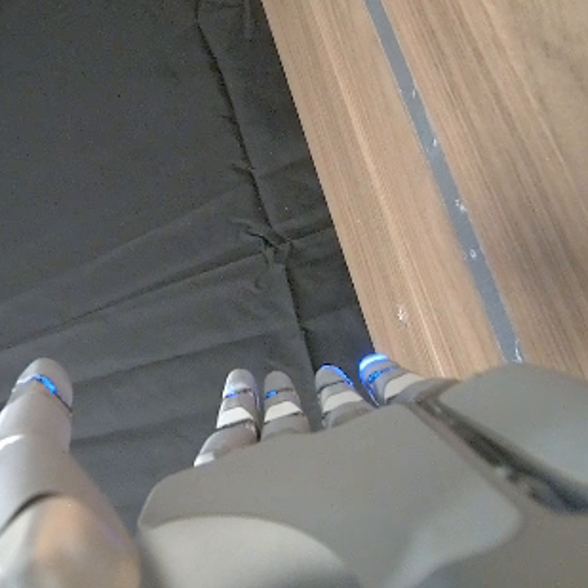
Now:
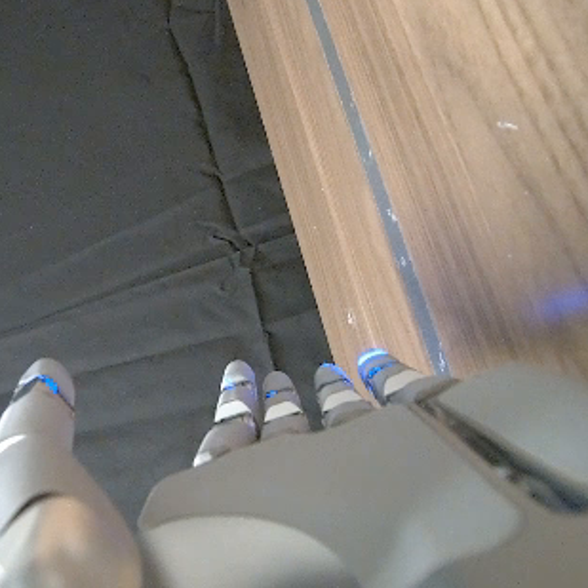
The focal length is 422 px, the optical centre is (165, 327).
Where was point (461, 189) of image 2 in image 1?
[554, 176]
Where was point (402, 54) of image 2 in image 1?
[482, 36]
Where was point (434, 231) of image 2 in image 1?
[515, 221]
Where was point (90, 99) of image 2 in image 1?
[119, 99]
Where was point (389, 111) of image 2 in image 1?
[461, 97]
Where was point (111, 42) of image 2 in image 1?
[139, 41]
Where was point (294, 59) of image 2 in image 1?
[341, 49]
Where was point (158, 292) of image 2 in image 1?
[191, 290]
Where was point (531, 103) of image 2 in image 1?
out of view
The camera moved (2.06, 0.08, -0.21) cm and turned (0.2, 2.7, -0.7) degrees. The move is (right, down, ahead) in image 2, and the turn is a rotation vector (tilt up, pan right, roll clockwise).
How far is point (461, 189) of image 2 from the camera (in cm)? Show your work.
Same point in image 1: (554, 176)
Lens distortion: small, but non-square pixels can throw off triangulation
Depth ≈ 15.9 cm
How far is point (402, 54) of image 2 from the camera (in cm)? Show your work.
Same point in image 1: (482, 36)
Lens distortion: small, but non-square pixels can throw off triangulation
Depth ≈ 17.6 cm
